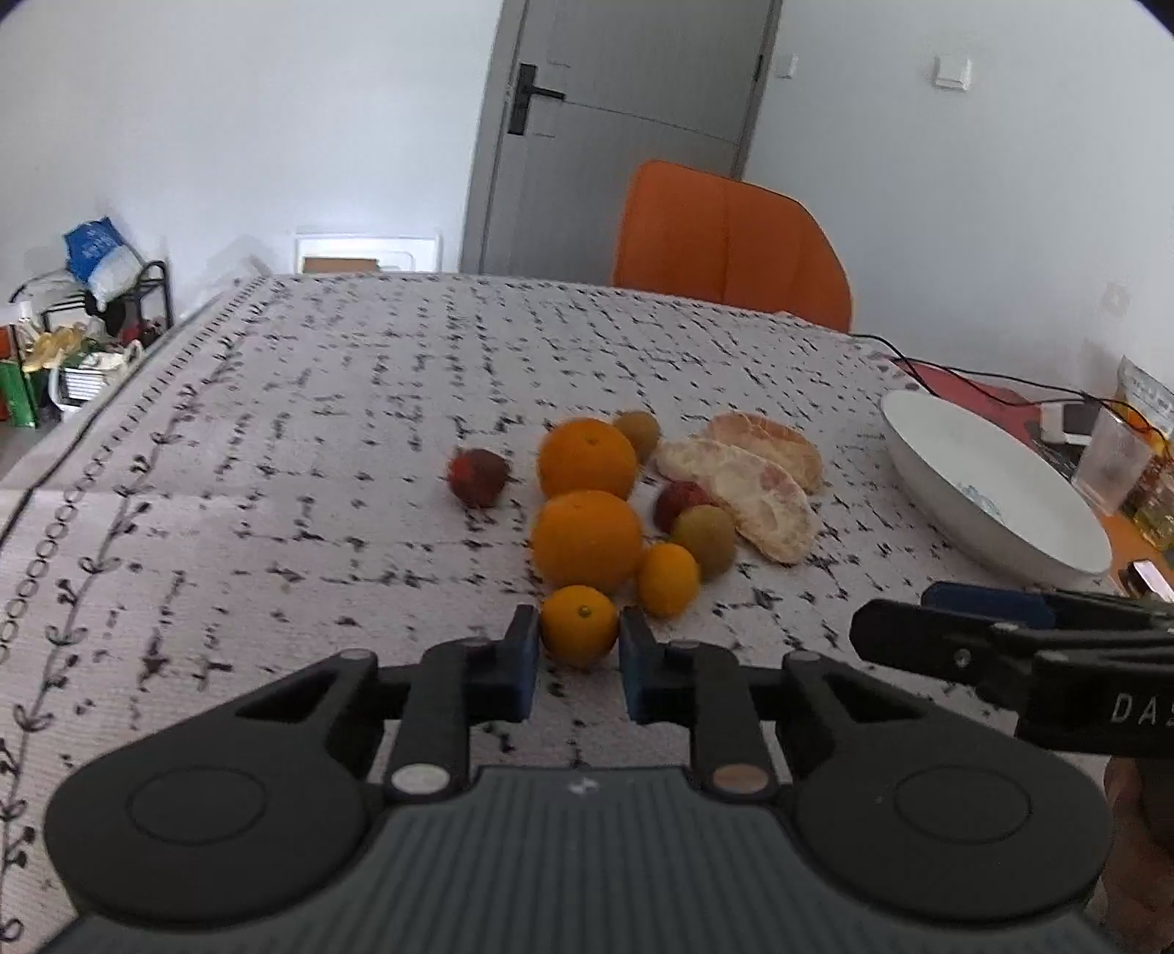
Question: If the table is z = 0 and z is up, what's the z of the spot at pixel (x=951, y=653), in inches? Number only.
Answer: 2.4

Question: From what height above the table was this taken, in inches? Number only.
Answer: 5.5

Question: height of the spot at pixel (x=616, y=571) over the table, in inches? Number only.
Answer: 0.6

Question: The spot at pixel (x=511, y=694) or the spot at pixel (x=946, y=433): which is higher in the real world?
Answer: spot at pixel (x=511, y=694)

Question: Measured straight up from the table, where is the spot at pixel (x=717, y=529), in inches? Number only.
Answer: 0.8

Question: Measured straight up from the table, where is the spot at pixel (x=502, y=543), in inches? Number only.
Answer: 0.0

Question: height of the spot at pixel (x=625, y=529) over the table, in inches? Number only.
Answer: 1.0

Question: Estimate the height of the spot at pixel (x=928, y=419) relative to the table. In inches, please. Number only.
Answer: 1.0

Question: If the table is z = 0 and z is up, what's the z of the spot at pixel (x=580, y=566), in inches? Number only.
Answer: 0.7

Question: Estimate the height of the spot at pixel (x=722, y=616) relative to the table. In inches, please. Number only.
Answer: 0.0

